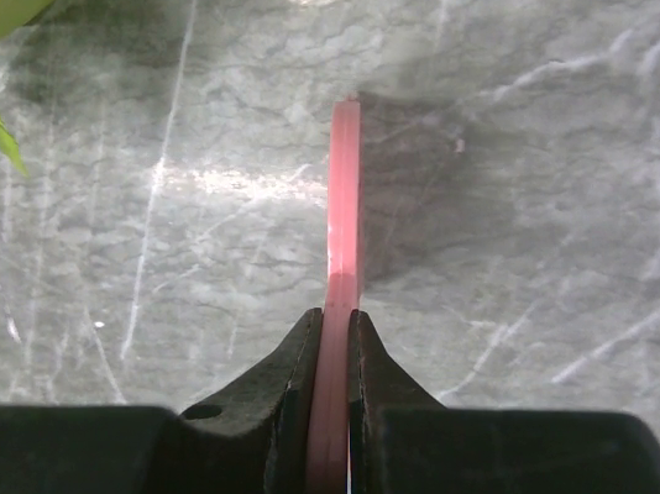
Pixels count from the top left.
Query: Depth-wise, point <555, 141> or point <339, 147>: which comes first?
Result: Point <339, 147>
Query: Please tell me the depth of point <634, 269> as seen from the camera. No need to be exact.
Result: 248 mm
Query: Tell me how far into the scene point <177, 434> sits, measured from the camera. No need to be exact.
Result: 34 mm
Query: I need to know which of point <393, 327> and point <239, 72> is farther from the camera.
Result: Point <393, 327>
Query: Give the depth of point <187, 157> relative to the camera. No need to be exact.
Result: 293 mm
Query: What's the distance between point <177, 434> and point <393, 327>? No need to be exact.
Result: 277 mm
